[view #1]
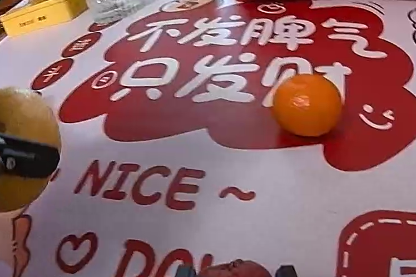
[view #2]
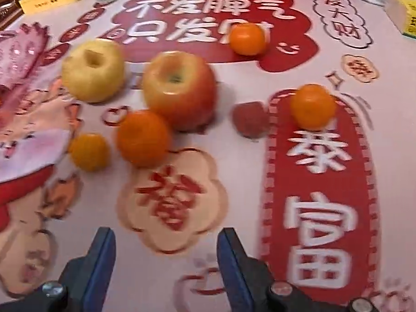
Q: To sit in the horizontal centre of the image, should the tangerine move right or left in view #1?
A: left
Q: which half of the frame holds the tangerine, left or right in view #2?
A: left
